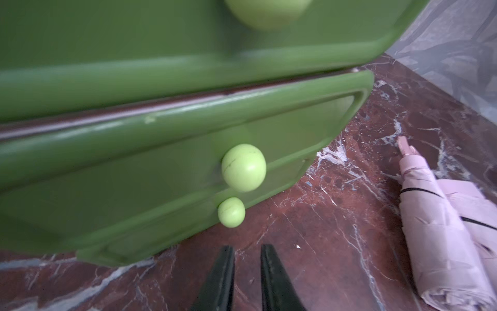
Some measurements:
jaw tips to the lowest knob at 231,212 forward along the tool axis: 4 cm
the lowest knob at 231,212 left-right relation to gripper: left
